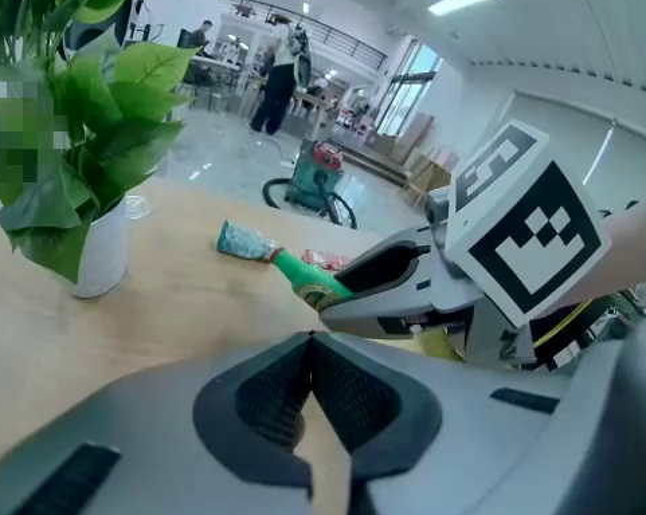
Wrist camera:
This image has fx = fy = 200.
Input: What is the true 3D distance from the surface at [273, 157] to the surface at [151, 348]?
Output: Measured in 3D, the distance from the surface at [273, 157] to the surface at [151, 348] is 2.094 m.
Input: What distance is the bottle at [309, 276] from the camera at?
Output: Judging by eye, the bottle at [309, 276] is 0.189 m from the camera.
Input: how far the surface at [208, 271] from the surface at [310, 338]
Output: Measured point to point, the surface at [208, 271] and the surface at [310, 338] are 0.183 m apart.
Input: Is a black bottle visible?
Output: No
